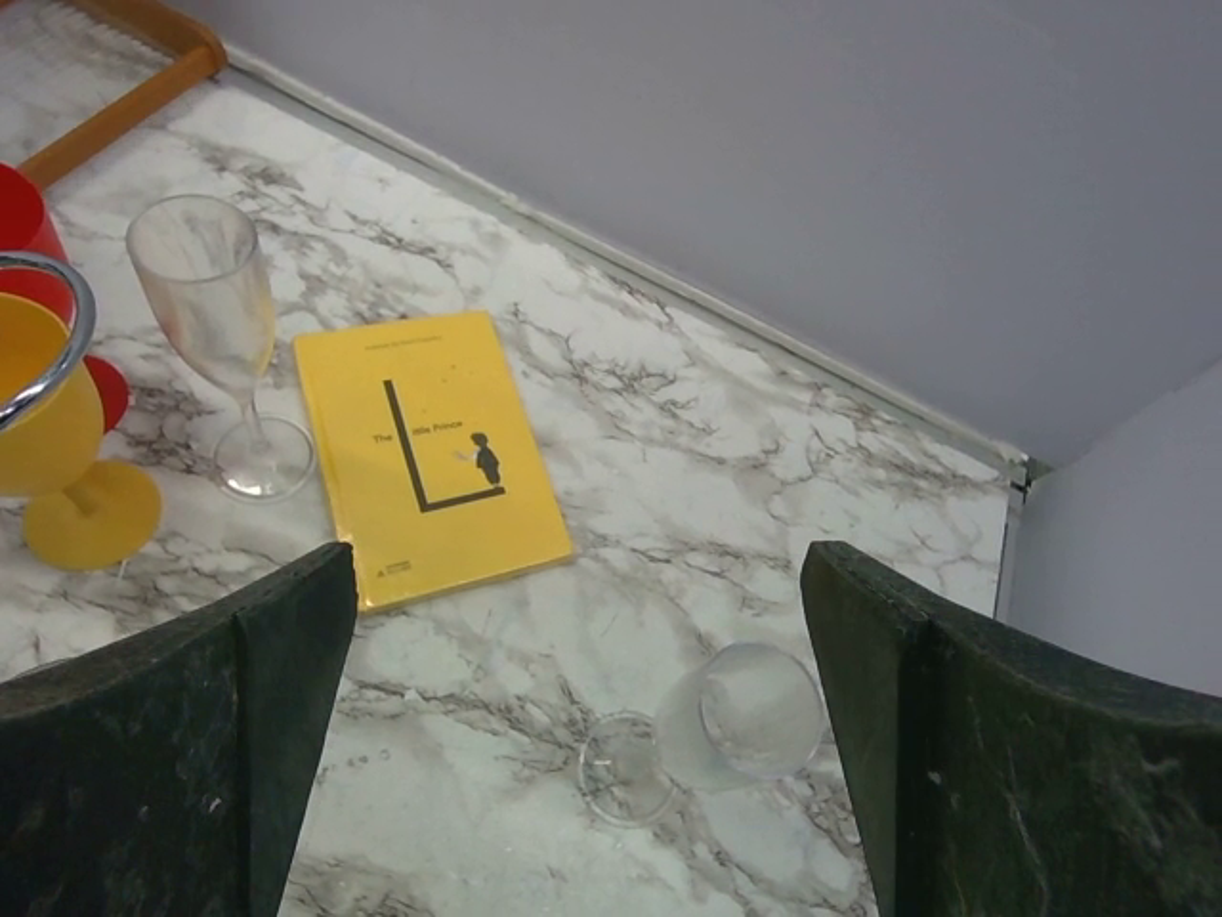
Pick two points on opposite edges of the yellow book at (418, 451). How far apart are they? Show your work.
Actual span ≈ 14.8 cm
Edge pixels: (322, 476), (528, 423)
Span in the image = √((528 − 322)² + (476 − 423)²) = 213 px
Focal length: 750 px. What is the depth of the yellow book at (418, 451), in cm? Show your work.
Depth = focal length × actual span ÷ span in the image = 750 × 14.8 ÷ 213 = 52.1 cm
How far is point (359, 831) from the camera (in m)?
0.42
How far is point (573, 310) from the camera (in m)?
0.64
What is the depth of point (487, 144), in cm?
66.7
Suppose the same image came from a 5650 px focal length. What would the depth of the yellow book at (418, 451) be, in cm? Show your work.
Depth = focal length × actual span ÷ span in the image = 5650 × 14.8 ÷ 213 = 392.6 cm
